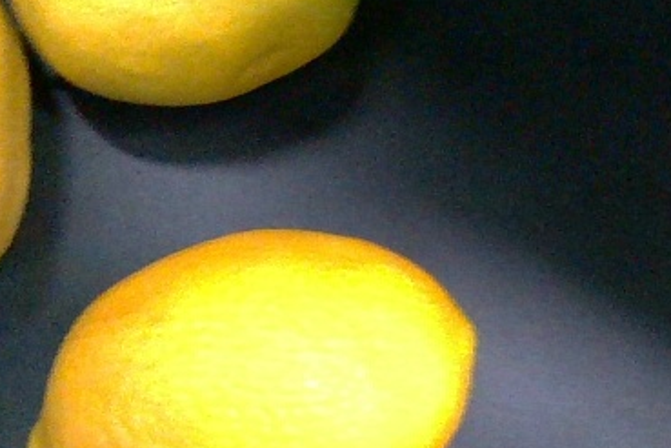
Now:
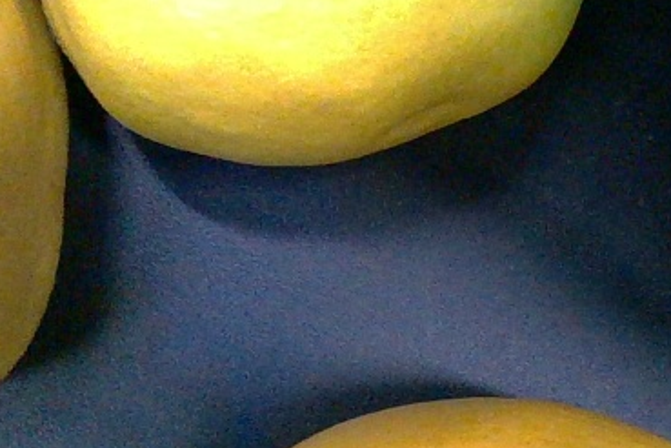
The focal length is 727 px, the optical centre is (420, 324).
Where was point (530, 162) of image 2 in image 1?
[351, 104]
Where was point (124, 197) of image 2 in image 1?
[68, 146]
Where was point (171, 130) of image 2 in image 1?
[102, 74]
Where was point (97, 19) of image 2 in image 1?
[52, 3]
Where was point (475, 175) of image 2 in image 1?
[314, 115]
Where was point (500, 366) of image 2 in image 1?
hidden
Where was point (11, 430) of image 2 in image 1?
out of view
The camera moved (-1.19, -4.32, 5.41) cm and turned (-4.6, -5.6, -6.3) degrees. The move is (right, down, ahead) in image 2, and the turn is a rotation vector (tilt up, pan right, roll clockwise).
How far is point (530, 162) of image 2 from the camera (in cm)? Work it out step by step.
Match in image 1: (351, 104)
Lens distortion: small
With the camera's turn undone = (351, 104) rotated by (4.6, 5.6, 6.3) degrees = (450, 37)
Parallax in y = 37 - 162 = -125 px
Pixels from centre = 37 - 324 = -287 px
Depth = (focal length * move down - pixels from centre * move ahead) / parallax = (727 * (-4.32) - (-287) * 5.41) / (-125) = (-3140.64 - (-1552.67)) / (-125) = -1587.97 / (-125) = 12.7 cm
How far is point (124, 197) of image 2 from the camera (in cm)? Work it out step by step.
Match in image 1: (68, 146)
Lens distortion: small
With the camera's turn undone = (68, 146) rotated by (4.6, 5.6, 6.3) degrees = (169, 58)
Parallax in y = 58 - 197 = -139 px
Pixels from centre = 58 - 324 = -266 px
Depth = (focal length * move down - pixels from centre * move ahead) / parallax = (727 * (-4.32) - (-266) * 5.41) / (-139) = (-3140.64 - (-1439.06)) / (-139) = -1701.58 / (-139) = 12.2 cm
